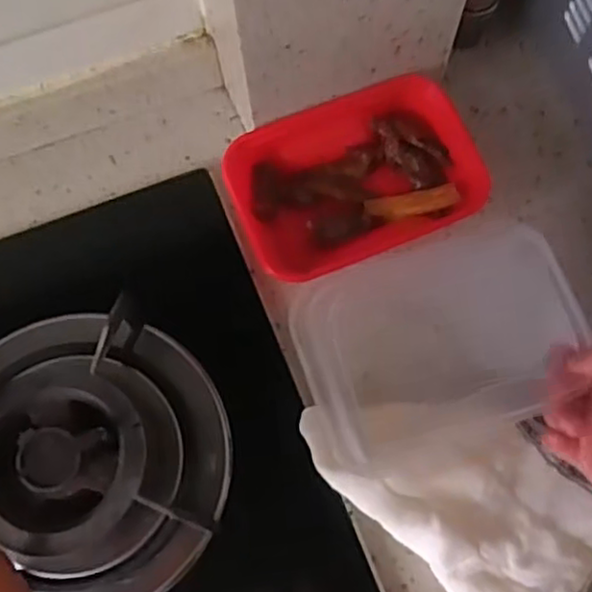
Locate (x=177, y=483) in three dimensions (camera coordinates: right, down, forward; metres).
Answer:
(-0.077, 0.123, 0.450)

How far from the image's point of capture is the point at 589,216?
514 mm

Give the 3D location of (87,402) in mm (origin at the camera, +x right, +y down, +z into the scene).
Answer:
(-132, 68, 441)

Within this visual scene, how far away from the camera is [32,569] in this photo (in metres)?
0.435

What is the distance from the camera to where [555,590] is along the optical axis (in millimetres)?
421

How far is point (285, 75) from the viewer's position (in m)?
0.456

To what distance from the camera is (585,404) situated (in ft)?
1.331

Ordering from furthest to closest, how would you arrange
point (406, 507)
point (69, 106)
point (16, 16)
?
1. point (69, 106)
2. point (16, 16)
3. point (406, 507)

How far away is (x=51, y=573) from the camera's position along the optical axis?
438 mm

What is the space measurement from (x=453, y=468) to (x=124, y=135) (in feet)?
1.155

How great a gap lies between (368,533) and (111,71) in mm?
376

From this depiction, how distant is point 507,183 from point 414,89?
0.103 meters

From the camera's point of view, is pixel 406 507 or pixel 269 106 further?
pixel 269 106

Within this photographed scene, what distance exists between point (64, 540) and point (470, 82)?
1.463ft

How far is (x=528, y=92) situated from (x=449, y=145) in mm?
104

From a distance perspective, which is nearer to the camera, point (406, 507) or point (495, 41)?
point (406, 507)

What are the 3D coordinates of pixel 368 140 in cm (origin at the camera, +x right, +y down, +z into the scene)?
(5.5, -11.7, 51.7)

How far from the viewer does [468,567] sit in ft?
1.413

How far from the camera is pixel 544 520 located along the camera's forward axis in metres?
0.439

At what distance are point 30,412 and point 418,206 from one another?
30.2cm

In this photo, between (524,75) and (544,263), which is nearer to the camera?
(544,263)

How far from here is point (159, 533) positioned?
44.4cm

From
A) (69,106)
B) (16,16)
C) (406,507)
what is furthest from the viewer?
(69,106)
